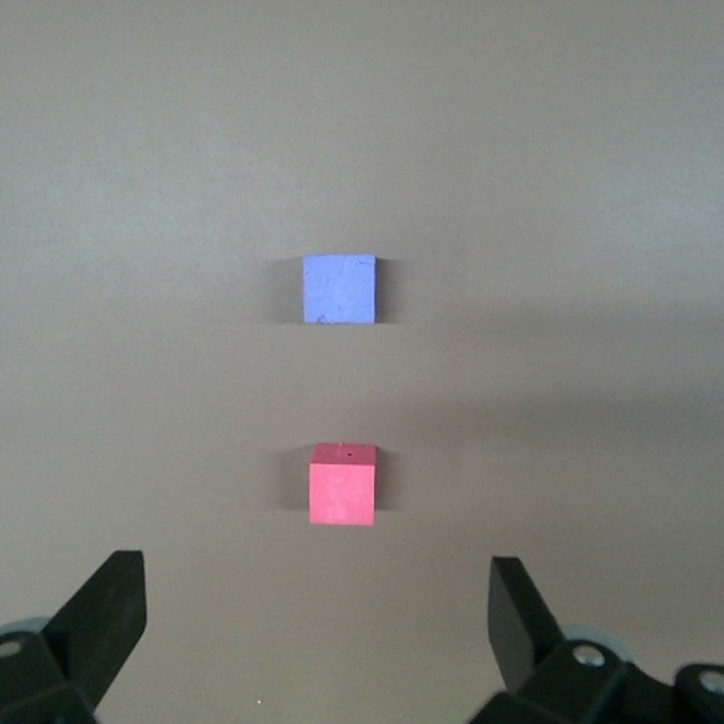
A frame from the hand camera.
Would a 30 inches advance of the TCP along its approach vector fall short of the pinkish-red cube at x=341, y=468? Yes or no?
no

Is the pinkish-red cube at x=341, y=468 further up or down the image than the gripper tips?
up

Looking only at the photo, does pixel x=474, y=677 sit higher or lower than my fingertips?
lower

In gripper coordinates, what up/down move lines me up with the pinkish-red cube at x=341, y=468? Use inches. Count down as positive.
2.4

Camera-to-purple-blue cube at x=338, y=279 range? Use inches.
19.9

